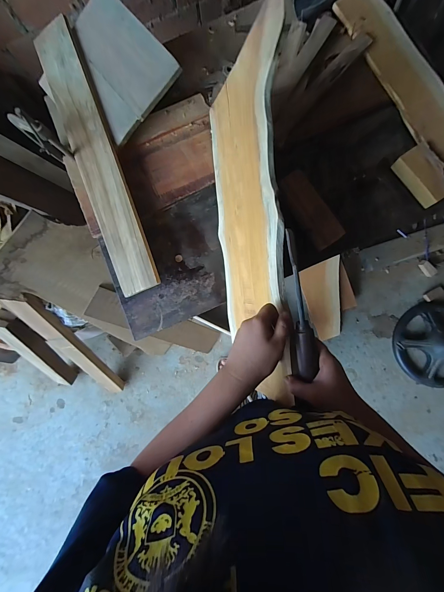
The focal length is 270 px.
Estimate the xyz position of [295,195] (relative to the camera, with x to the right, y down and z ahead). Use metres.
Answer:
(0.164, -0.223, 0.610)

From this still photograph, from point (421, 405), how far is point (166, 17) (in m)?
1.89

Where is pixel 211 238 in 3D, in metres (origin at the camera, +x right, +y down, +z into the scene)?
(-0.025, -0.138, 0.659)

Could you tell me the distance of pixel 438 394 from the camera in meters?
1.31

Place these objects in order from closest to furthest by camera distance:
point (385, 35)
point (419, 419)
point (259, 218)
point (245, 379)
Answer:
point (245, 379), point (259, 218), point (385, 35), point (419, 419)

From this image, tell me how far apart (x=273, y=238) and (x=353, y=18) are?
0.63 metres

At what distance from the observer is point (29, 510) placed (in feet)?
4.49

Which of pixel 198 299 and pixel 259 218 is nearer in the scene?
pixel 259 218

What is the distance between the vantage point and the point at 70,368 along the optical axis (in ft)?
4.38

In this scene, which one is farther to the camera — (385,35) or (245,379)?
(385,35)

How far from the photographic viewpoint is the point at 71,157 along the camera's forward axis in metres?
0.66

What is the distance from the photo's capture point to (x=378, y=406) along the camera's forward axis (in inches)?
52.26

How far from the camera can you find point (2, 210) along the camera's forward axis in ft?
3.13

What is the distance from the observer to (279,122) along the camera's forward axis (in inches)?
25.31

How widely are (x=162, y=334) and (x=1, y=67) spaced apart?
1071mm

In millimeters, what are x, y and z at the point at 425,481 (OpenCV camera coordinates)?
(149, 135, 200)

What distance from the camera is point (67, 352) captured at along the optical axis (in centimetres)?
110.4

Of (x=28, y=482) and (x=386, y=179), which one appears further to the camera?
(x=28, y=482)

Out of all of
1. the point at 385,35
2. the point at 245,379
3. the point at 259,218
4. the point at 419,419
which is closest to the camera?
the point at 245,379

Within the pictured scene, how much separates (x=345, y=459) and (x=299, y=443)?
3.9 cm

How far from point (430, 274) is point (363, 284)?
31.3 cm

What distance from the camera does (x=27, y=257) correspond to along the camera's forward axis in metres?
0.81

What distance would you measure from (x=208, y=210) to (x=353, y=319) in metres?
1.03
